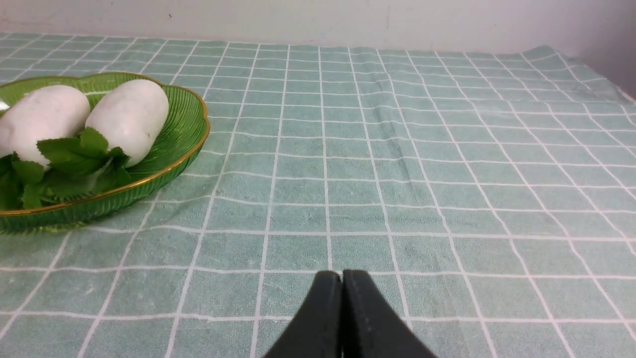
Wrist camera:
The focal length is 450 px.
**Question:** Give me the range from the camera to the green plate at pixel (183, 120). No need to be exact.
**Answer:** 45 centimeters.

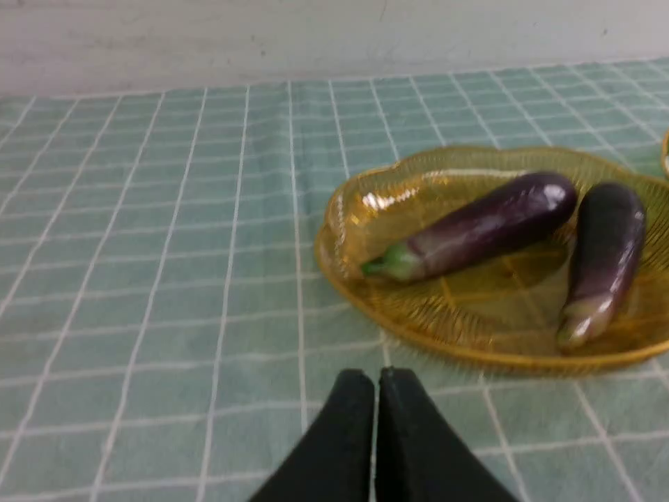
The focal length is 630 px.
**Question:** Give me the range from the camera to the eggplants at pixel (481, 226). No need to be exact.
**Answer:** 40 centimeters.

